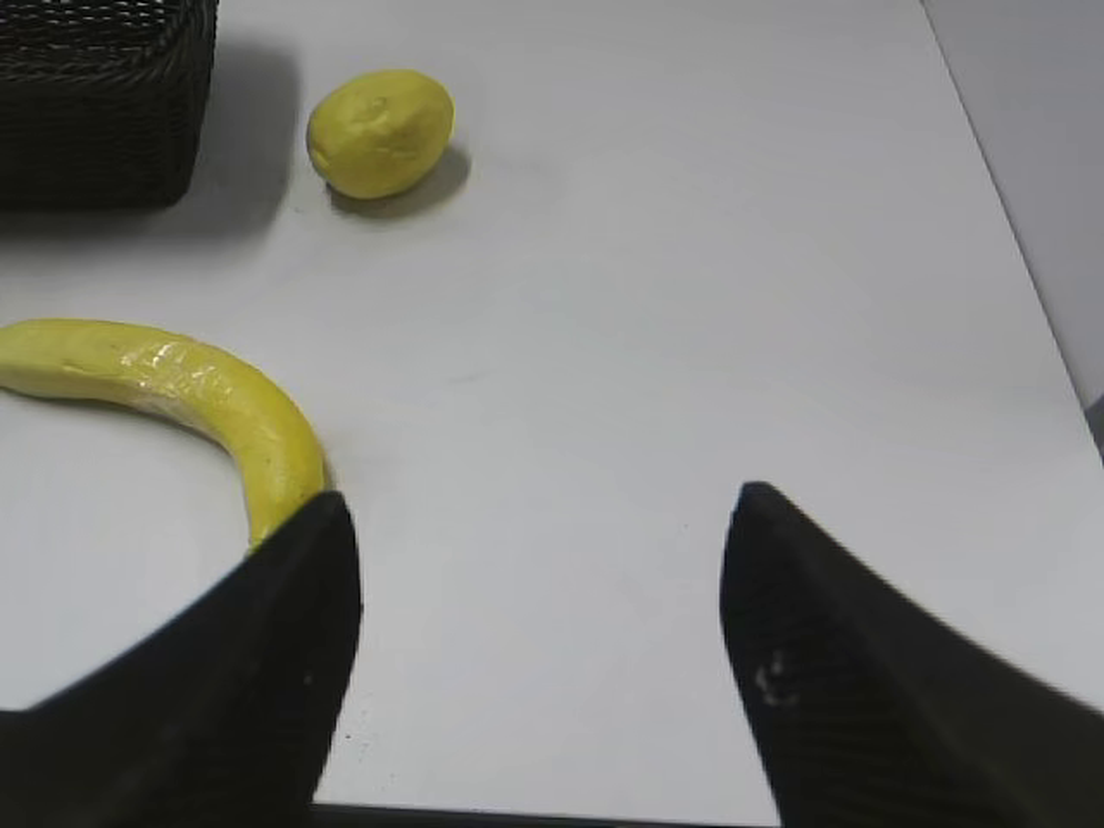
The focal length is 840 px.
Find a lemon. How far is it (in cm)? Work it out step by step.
Position in the image: (382, 131)
Edges: (307, 135), (452, 135)
Apparent size = 452 - 307 = 145 px
Physical size ≈ 8.2 cm
Distance = focal length · physical size / apparent size = 840 · 8.2 / 145 = 47.5 cm
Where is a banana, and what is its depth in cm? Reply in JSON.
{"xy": [181, 406], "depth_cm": 37.5}
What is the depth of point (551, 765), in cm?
31.9
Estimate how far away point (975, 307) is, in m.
0.472
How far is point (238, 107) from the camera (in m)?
0.563
